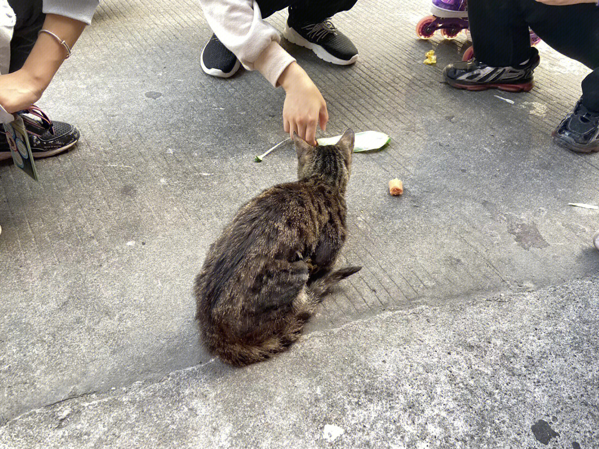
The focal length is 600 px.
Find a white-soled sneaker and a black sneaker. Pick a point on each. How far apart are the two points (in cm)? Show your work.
White-soled sneaker: pixel (322, 40), depth ≈ 151.9 cm
Black sneaker: pixel (492, 75), depth ≈ 141.3 cm
Gap in the image plane ≈ 41.5 cm
Depth gap = 151.9 − 141.3 = 10.6 cm
Total distance = √(gap in the image plane² + depth gap²) = √(41.5² + 10.6²) = 42.8 cm
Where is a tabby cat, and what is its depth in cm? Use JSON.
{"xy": [277, 259], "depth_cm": 91.5}
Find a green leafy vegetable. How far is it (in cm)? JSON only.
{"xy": [362, 141], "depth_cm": 127.8}
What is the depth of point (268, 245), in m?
0.908
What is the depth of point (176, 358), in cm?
92.8
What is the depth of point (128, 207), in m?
1.135
